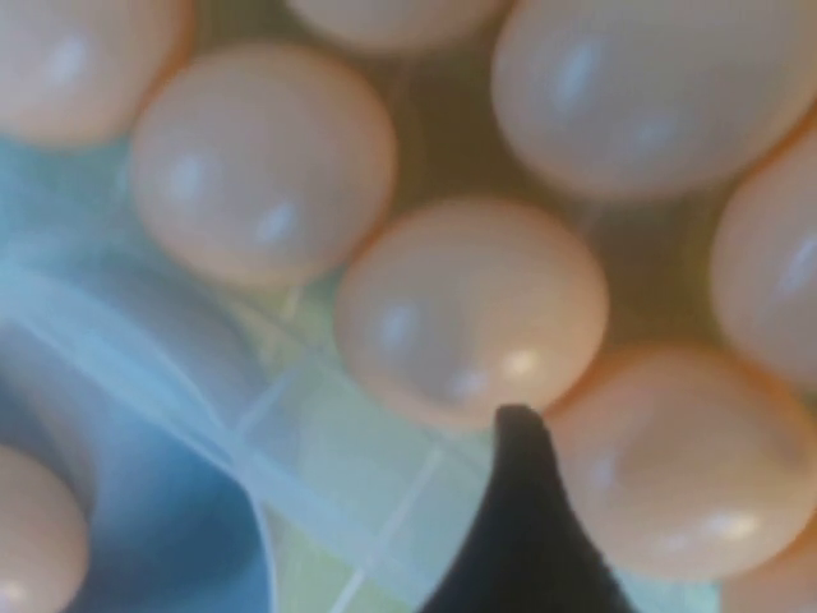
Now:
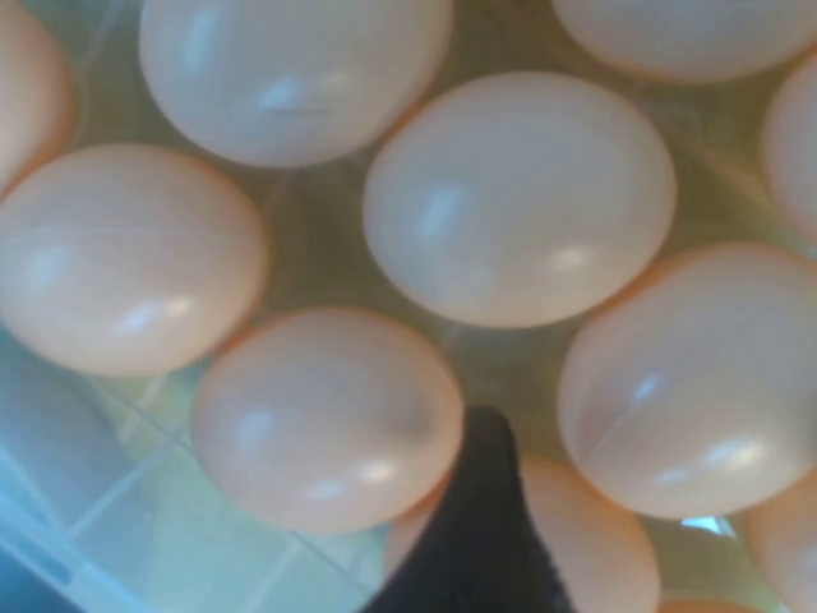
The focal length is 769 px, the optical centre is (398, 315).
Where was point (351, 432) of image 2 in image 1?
[497, 320]
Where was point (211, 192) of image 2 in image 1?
[337, 90]
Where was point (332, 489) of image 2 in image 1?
[480, 380]
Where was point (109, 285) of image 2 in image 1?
[248, 190]
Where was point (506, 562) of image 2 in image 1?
on the gripper
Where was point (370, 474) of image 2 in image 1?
[519, 362]
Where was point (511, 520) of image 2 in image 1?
on the gripper
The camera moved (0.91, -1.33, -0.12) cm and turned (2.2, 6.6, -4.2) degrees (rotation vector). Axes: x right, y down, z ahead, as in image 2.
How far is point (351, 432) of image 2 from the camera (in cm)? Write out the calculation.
In image 1: (497, 320)
Lens distortion: small
Without the rotation = (497, 320) rotated by (-2.2, -6.6, 4.2) degrees = (406, 353)
Disparity in y = 353 - 432 = -79 px
Pixels from centre = 353 - 315 = 38 px
Depth = (focal length · move down - pixels from centre · move ahead) / disparity = (769 · (-1.33) - 38 · (-0.12)) / (-79) = (-1022.77 - (-4.56)) / (-79) = -1018.21 / (-79) = 12.9 cm
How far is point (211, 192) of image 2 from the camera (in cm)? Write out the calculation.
In image 1: (337, 90)
Lens distortion: small
Without the rotation = (337, 90) rotated by (-2.2, -6.6, 4.2) degrees = (264, 112)
Disparity in y = 112 - 192 = -80 px
Pixels from centre = 112 - 315 = -203 px
Depth = (focal length · move down - pixels from centre · move ahead) / disparity = (769 · (-1.33) - (-203) · (-0.12)) / (-80) = (-1022.77 - 24.36) / (-80) = -1047.13 / (-80) = 13.1 cm
